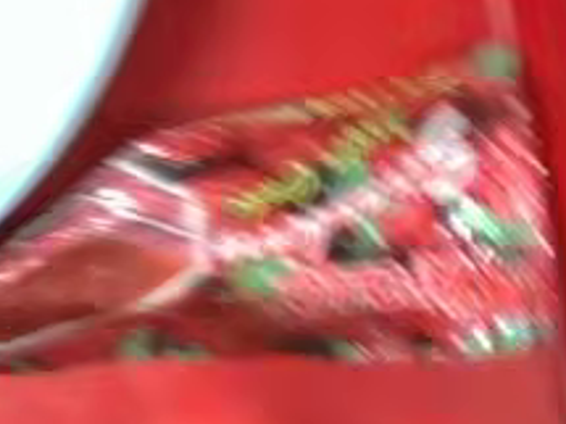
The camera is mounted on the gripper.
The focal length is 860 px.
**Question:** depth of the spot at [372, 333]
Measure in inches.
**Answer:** Approx. 6.7 in.

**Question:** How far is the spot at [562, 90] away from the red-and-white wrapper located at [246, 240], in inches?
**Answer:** Approx. 2.5 in.

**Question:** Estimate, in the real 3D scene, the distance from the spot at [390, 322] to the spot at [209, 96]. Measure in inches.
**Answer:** Approx. 2.2 in.

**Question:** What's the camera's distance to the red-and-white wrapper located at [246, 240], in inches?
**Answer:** Approx. 6.4 in.

